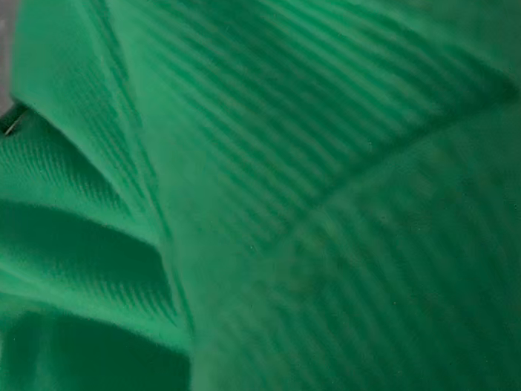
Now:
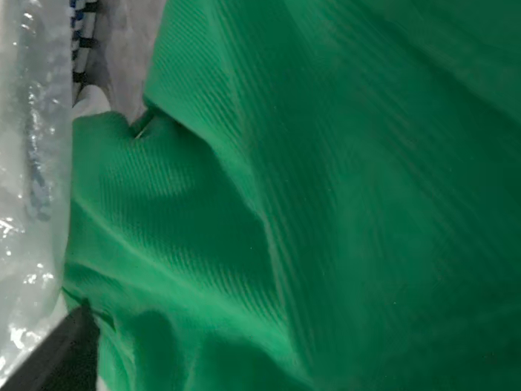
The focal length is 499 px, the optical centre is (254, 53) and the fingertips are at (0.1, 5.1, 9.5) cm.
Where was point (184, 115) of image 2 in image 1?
[43, 104]
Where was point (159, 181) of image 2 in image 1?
[29, 179]
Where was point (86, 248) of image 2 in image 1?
out of view
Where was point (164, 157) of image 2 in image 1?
[33, 154]
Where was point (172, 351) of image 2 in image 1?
[34, 353]
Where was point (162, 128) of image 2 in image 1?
[31, 123]
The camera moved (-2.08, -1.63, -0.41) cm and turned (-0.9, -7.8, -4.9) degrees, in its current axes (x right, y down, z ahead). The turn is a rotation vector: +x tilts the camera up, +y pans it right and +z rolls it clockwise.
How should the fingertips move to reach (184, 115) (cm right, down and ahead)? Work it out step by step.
Same point in image 1: (43, 104)
Lens distortion: small
With the camera's turn undone = (43, 104) rotated by (0.9, 7.8, 4.9) degrees = (116, 79)
Shift in x = 116 - 184 = -68 px
Pixels from centre = 116 - 254 = -138 px
Depth = (focal length * move right - pixels from centre * move ahead) / shift = (499 * (-2.08) - (-138) * (-0.41)) / (-68) = (-1037.92 - 56.58) / (-68) = -1094.5 / (-68) = 16.1 cm
Right of the camera = (x - centre x) * depth / focal length = (184 - 254) * 16.1 / 499 = -2.3 cm
Down from the camera = (y - centre y) * depth / focal length = (115 - 53) * 16.1 / 499 = 2.0 cm
Offset = (right, down, depth) - fingertips = (-2.3, 2.0, 16.1) - (0.1, 5.1, 9.5) = (-2.4, -3.1, 6.6) cm
Between the fingers? no
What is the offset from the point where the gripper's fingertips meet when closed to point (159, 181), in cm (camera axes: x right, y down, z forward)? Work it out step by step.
Same point in image 1: (29, 179)
Lens distortion: small
With the camera's turn undone = (29, 179) rotated by (0.9, 7.8, 4.9) degrees = (98, 149)
Shift in x = 98 - 159 = -61 px
Pixels from centre = 98 - 254 = -156 px
Depth = (focal length * move right - pixels from centre * move ahead) / shift = (499 * (-2.08) - (-156) * (-0.41)) / (-61) = (-1037.92 - 63.96) / (-61) = -1101.88 / (-61) = 18.1 cm
Right of the camera ~ -3.4 cm
Down from the camera ~ 4.3 cm
Offset = (right, down, depth) - fingertips = (-3.4, 4.3, 18.1) - (0.1, 5.1, 9.5) = (-3.5, -0.8, 8.6) cm
Between the fingers? no
